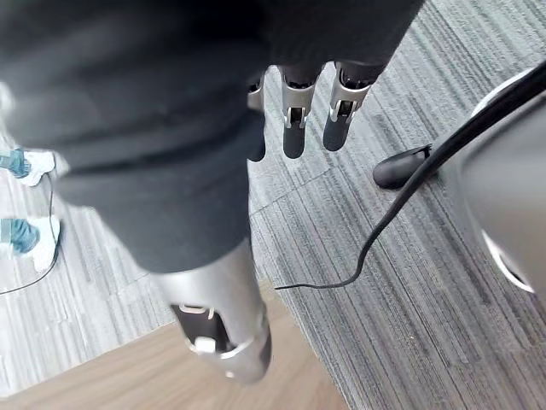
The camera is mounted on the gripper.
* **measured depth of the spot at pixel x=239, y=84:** 0.053 m.
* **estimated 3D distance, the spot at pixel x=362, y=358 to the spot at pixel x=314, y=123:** 0.578 m.
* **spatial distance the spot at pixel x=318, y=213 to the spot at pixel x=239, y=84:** 0.614 m.
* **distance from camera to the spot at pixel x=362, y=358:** 0.598 m.
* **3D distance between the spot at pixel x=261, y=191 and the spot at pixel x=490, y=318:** 0.570 m.
